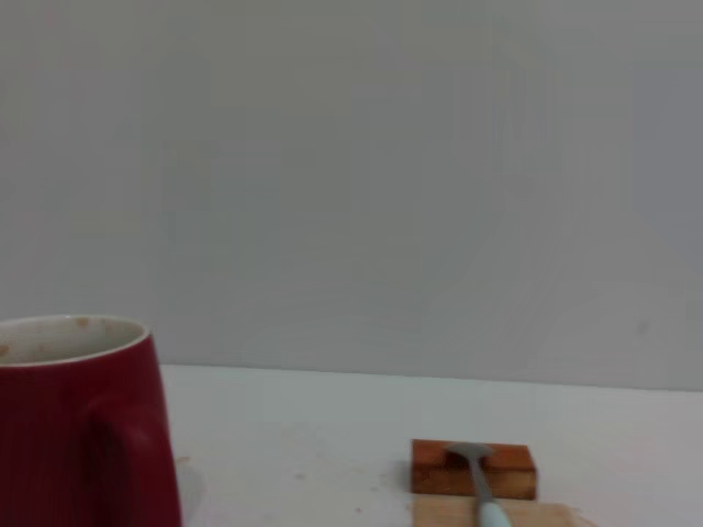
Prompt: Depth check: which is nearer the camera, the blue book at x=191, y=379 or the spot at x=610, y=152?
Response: I can't answer that: there isn't a blue book in the photo.

Prompt: Work out how far the spot at x=248, y=367 is from the camera's viewpoint.
Response: 51.7 cm.

Prompt: How far from the camera would you say the orange-brown block at x=443, y=477 is?
Response: 32.5 cm.

Prompt: The spot at x=298, y=90 and the spot at x=383, y=247: distance?
Response: 12.6 cm.

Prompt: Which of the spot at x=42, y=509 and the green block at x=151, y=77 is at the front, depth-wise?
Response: I don't see the green block anywhere in the frame.

